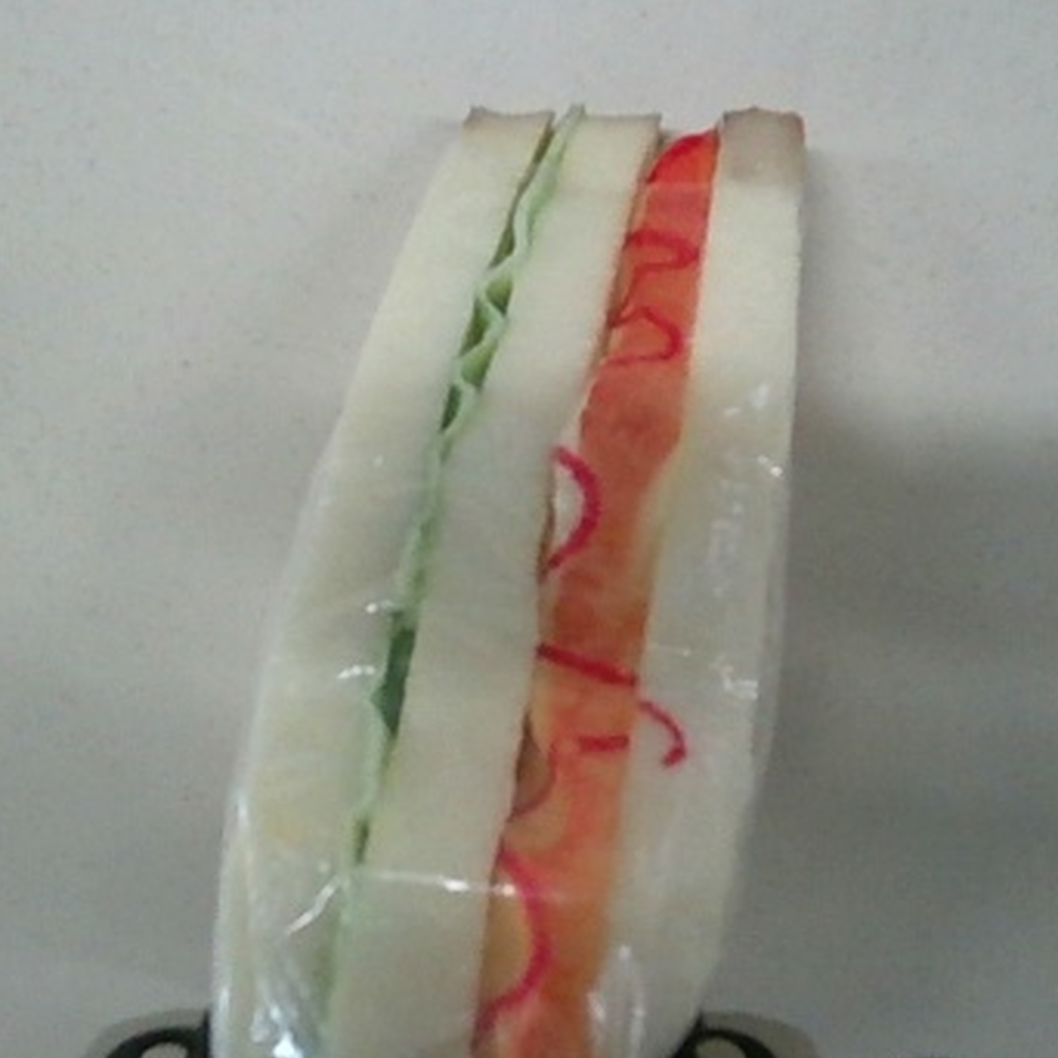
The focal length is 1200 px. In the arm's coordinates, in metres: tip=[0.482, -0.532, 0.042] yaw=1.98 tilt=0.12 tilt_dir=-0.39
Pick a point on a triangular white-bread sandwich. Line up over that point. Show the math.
Triangular white-bread sandwich: pixel (468, 948)
Going straight down, the gripper lands at: (514, 827)
Offset right in the picture ≈ 0.009 m, after correcting for the viewing angle (in raw pixels, the point is left of the landing spot)
Offset up in the picture ≈ 0.035 m, after correcting for the viewing angle (in raw pixels, the point is below the landing spot)
Picture right, in the arm's axes = (cos(yaw), sin(yaw)) = (cos(1.98), sin(1.98)) = (-0.398, 0.917)
Picture up, in the arm's axes = (-sin(yaw), cos(yaw)) = (-0.917, -0.398)
Move = offset right × picture right + offset up × picture up = 0.009 × (-0.398, 0.917) + 0.035 × (-0.917, -0.398) = (-0.036, -0.006) m
Target = tip + move = (0.482, -0.532) + (-0.036, -0.006) = (0.446, -0.538) m
Distance to move = √((-0.036)² + (-0.006)²) = 0.036 m
Already lined up (within 0.02 m)? 0.036 ≥ 0.02, so no
